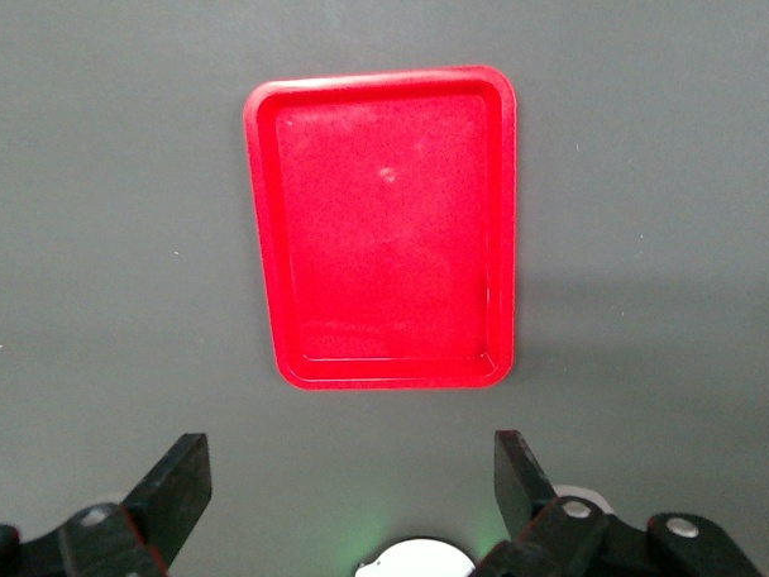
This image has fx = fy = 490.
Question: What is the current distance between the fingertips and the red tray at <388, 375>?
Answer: Roughly 40cm.

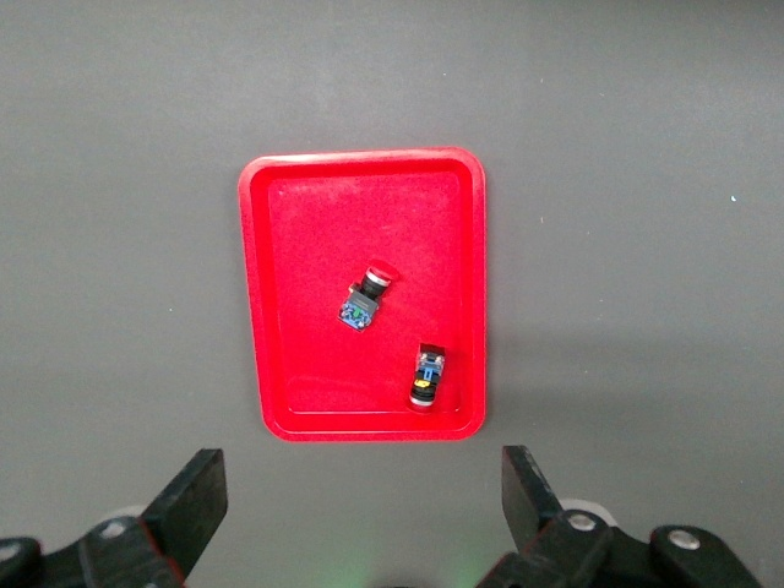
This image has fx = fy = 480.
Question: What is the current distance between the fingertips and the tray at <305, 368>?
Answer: Roughly 43cm.

